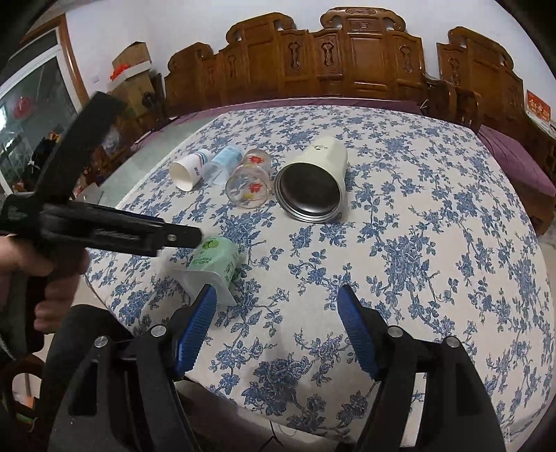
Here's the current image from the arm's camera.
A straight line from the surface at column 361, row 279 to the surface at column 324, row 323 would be 6.5 cm long.
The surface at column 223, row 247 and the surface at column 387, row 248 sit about 19.8 cm from each other.
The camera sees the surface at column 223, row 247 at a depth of 23.4 cm.
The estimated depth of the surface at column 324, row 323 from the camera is 20.1 cm.
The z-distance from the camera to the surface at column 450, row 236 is 22.6 cm.
